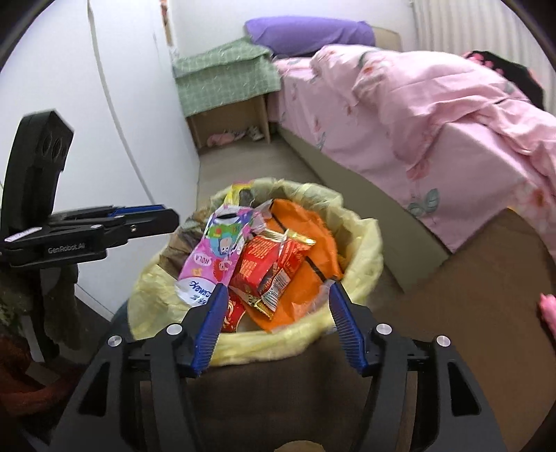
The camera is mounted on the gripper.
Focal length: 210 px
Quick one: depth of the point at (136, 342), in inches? approximately 2.7 in
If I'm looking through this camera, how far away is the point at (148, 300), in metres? approximately 0.185 m
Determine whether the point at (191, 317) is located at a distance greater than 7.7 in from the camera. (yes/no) no
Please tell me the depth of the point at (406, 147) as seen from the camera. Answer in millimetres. approximately 373 mm
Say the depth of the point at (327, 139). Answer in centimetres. approximately 84.2 cm
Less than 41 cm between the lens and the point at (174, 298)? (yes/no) yes
